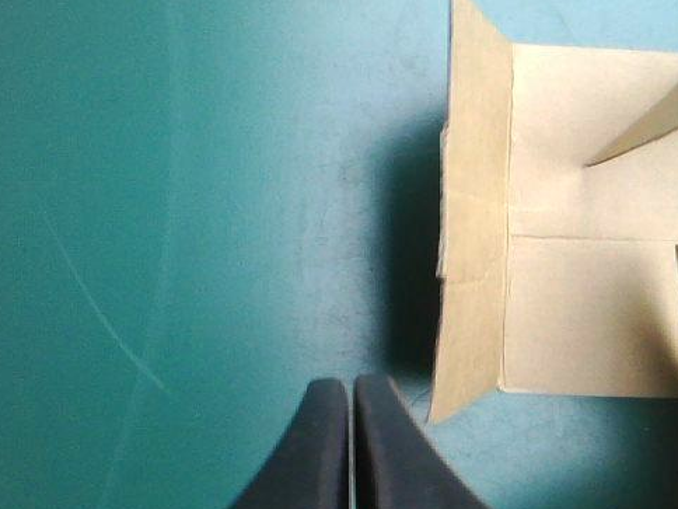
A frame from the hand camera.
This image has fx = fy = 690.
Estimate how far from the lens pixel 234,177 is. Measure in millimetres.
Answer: Looking through the camera, pixel 234,177 is about 328mm away.
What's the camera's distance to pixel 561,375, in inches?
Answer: Pixel 561,375 is at a depth of 12.1in.
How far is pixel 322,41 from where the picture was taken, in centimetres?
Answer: In camera coordinates, pixel 322,41 has a depth of 33.5cm.
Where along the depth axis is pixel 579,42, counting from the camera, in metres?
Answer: Pixel 579,42 has a depth from the camera of 0.330m.
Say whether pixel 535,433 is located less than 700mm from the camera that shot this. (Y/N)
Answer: Y
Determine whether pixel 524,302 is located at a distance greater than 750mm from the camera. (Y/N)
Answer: N
